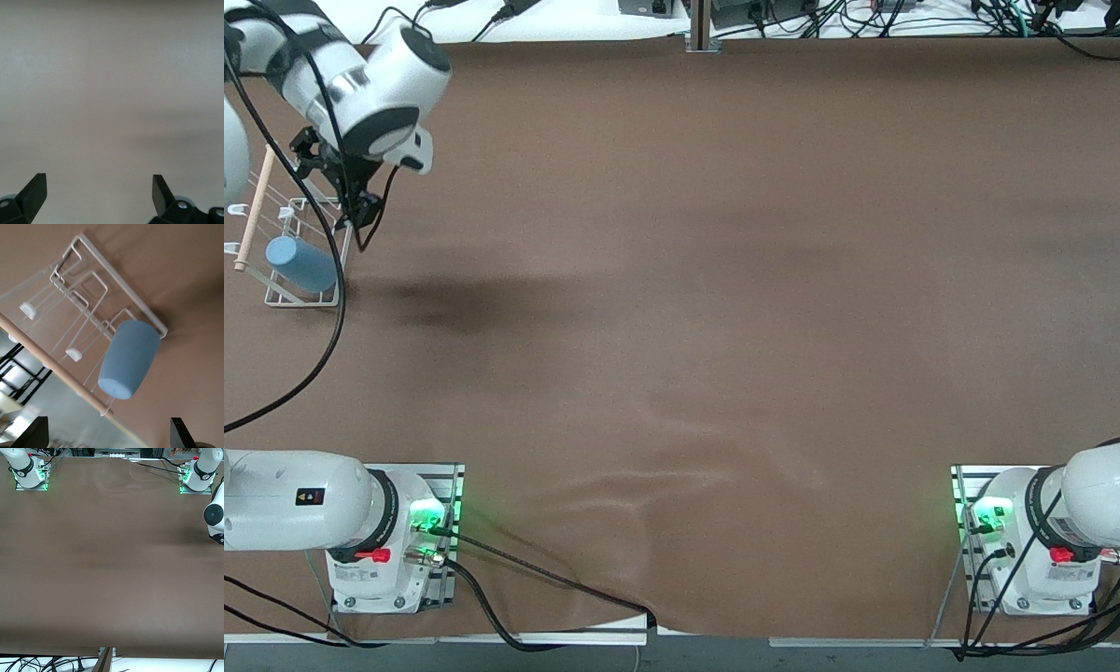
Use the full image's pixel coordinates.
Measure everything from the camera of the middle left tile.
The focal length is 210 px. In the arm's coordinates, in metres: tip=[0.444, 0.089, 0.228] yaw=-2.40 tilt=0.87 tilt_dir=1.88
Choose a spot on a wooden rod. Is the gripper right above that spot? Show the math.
Wooden rod: at (39, 354)
Going straight down, the gripper lands at: (183, 279)
Error right in the image ≈ -0.146 m
Error up in the image ≈ -0.060 m
Image right, in the arm's axes = (cos(yaw), sin(yaw)) = (cos(-2.40), sin(-2.40)) = (-0.737, -0.675)
Image up, in the arm's axes = (-sin(yaw), cos(yaw)) = (0.675, -0.737)
Move = error right * image right + error up * image up = -0.146 * (-0.737, -0.675) + (-0.060) * (0.675, -0.737) = (0.067, 0.143) m
Target = tip + move = (0.444, 0.089) + (0.067, 0.143) = (0.511, 0.232) m
Distance to move = sqrt(0.067^2 + 0.143^2) = 0.158 m
Lined up (within 0.02 m)? 0.158 >= 0.02, so no
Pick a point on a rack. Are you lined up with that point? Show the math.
Rack: at (87, 279)
Going straight down, the gripper lands at: (183, 279)
Error right in the image ≈ -0.170 m
Error up in the image ≈ -0.045 m
Image right, in the arm's axes = (cos(yaw), sin(yaw)) = (cos(-2.40), sin(-2.40)) = (-0.737, -0.675)
Image up, in the arm's axes = (-sin(yaw), cos(yaw)) = (0.675, -0.737)
Move = error right * image right + error up * image up = -0.170 * (-0.737, -0.675) + (-0.045) * (0.675, -0.737) = (0.095, 0.148) m
Target = tip + move = (0.444, 0.089) + (0.095, 0.148) = (0.539, 0.237) m
Distance to move = sqrt(0.095^2 + 0.148^2) = 0.176 m
Lined up (within 0.02 m)? 0.176 >= 0.02, so no
